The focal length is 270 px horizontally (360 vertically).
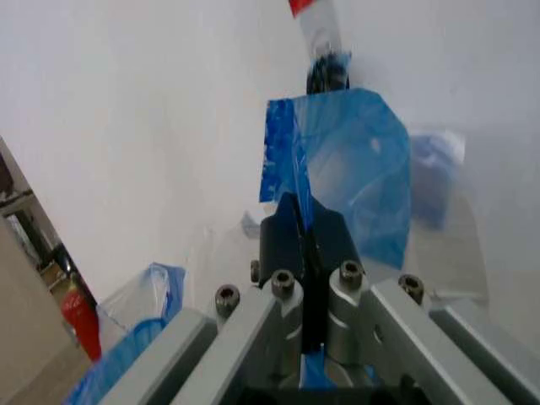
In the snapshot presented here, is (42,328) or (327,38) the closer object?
(327,38)

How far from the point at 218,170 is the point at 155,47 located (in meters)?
0.17

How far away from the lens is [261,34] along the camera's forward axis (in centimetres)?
35.9

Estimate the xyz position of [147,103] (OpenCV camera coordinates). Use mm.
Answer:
(-205, -131, 469)

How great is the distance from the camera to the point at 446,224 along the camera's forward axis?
13.72 inches

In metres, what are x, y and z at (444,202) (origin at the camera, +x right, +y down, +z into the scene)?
(0.222, -0.003, 0.338)

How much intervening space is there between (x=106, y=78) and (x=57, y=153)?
24.3 cm

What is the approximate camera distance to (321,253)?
0.10m

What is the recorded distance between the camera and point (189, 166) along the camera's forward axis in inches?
19.01

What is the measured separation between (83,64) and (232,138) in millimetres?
306

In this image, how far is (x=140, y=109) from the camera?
48.0 centimetres

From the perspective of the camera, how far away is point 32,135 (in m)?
0.63

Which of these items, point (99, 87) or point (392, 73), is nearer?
point (392, 73)

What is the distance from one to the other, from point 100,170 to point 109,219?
0.10m

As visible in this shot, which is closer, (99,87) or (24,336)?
(99,87)

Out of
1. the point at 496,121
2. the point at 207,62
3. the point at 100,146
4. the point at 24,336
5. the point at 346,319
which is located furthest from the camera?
the point at 24,336

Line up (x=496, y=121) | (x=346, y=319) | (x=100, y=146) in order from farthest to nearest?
(x=100, y=146) > (x=496, y=121) > (x=346, y=319)

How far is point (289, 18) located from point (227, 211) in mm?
252

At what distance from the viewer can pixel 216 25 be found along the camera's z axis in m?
0.38

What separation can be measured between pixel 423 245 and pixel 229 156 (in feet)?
0.99

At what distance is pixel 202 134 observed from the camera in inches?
17.68

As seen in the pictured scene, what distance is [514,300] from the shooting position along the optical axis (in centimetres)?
35.5

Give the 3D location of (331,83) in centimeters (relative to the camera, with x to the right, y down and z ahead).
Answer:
(7.5, -10.6, 31.7)
